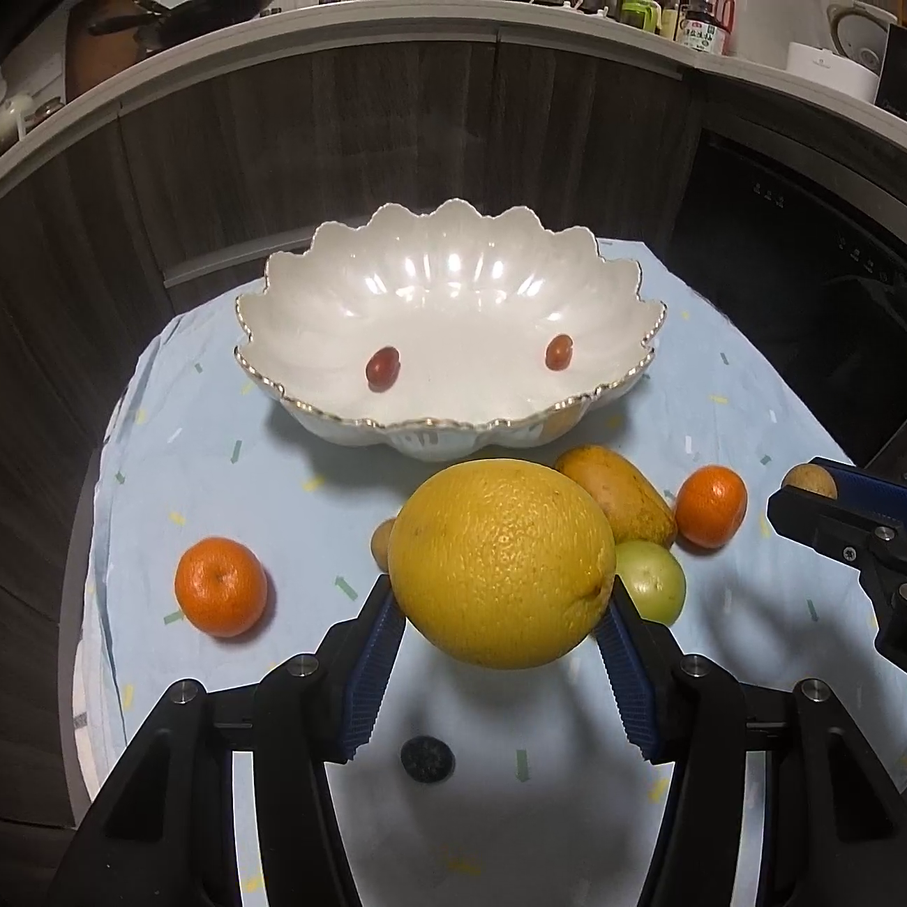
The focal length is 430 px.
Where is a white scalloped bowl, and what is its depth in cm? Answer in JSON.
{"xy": [469, 294], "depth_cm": 34.5}
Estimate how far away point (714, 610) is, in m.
0.201
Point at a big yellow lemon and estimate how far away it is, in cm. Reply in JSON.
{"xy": [501, 552], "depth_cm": 8.2}
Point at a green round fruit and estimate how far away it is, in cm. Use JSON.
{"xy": [651, 574], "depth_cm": 16.7}
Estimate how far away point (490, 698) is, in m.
0.171
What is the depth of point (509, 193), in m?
0.634
